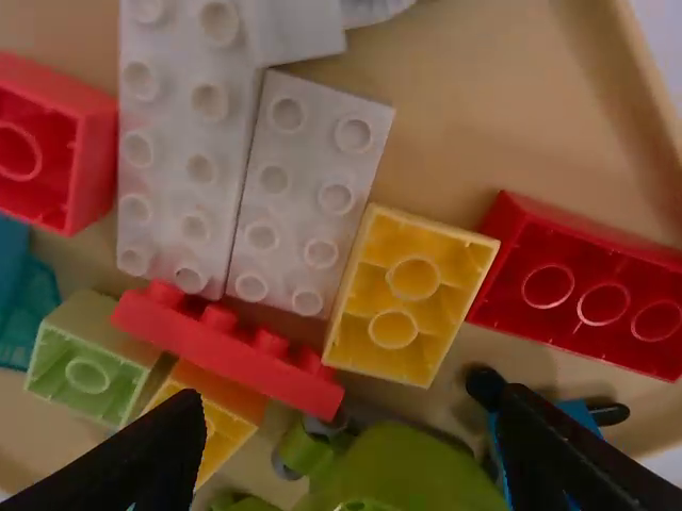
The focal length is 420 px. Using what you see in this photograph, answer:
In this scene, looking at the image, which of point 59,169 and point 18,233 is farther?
point 18,233

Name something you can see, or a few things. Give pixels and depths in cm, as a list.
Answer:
- white brick [310, 198]: 10.7 cm
- red brick [593, 289]: 10.4 cm

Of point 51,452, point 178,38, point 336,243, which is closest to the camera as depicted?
point 178,38

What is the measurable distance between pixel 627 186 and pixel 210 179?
110 mm

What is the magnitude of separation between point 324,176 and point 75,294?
86 mm

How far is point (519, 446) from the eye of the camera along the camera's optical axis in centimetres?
6.6

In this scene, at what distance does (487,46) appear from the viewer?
100 mm

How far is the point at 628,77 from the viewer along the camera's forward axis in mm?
98

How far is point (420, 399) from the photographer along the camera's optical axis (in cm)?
14.8

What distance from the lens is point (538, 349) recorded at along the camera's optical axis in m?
0.136

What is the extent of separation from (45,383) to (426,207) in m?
0.125

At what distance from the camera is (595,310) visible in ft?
0.358

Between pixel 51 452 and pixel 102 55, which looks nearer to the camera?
pixel 102 55

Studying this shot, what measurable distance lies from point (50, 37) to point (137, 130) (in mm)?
33

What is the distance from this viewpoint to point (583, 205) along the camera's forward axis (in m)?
0.114

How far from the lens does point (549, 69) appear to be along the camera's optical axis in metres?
0.101

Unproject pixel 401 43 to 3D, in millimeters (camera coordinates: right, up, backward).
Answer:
(12, 53, -100)

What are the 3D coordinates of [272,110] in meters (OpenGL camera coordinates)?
(-0.018, 0.035, -0.097)
